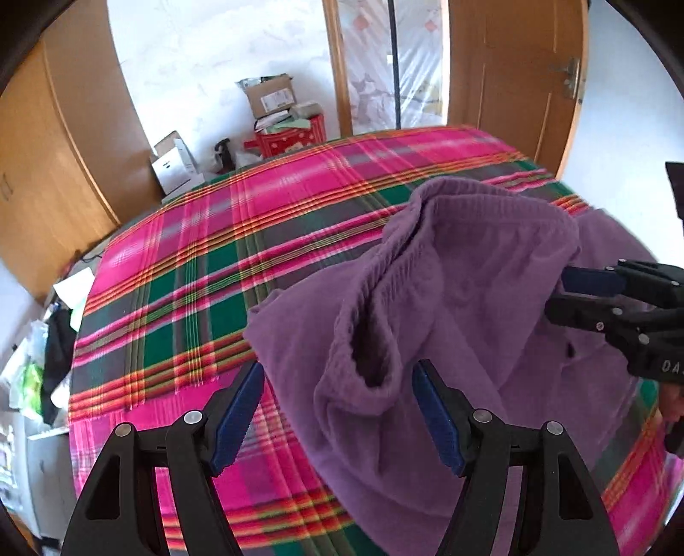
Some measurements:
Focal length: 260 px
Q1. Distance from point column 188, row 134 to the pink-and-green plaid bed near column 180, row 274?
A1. Approx. 1.170 m

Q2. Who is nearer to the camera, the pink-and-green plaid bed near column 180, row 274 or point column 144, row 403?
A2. Point column 144, row 403

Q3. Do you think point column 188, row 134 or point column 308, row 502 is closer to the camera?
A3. Point column 308, row 502

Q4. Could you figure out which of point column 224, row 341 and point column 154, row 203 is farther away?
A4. Point column 154, row 203

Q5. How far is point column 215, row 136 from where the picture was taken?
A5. Approx. 1.003 m

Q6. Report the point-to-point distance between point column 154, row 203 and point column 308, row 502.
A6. Approx. 1.265 m

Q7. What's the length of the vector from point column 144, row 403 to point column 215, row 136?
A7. Approx. 1.277 m

